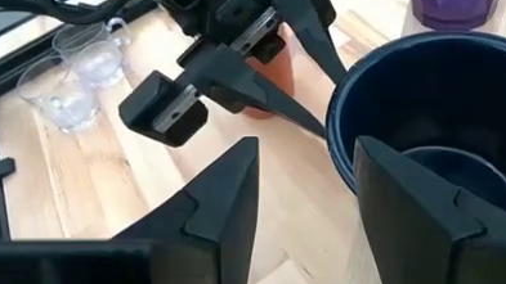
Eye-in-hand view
L/R of the dark mug at (478, 76) w.r.t. gripper: right
the dark mug at (478, 76) axial distance ahead of gripper: 8.9 cm
